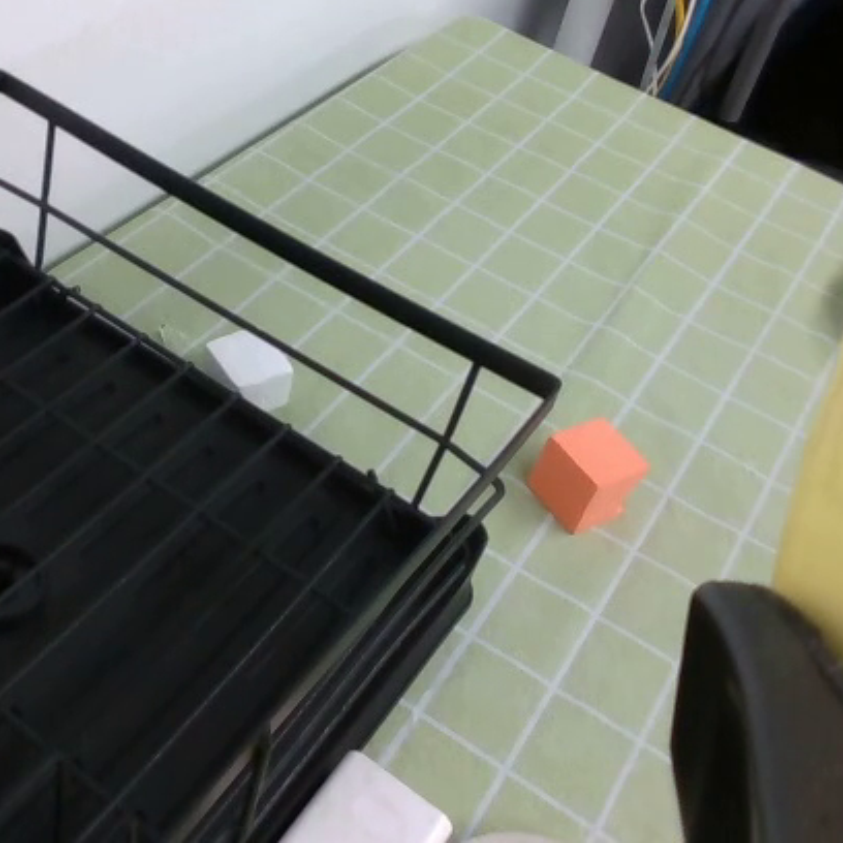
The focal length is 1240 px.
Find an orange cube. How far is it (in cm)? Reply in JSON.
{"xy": [585, 472], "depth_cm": 59.8}
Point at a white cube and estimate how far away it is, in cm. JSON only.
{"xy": [251, 366], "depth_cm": 60.7}
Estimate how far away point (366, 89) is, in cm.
89.6
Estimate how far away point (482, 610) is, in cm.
57.5
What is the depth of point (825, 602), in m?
0.103
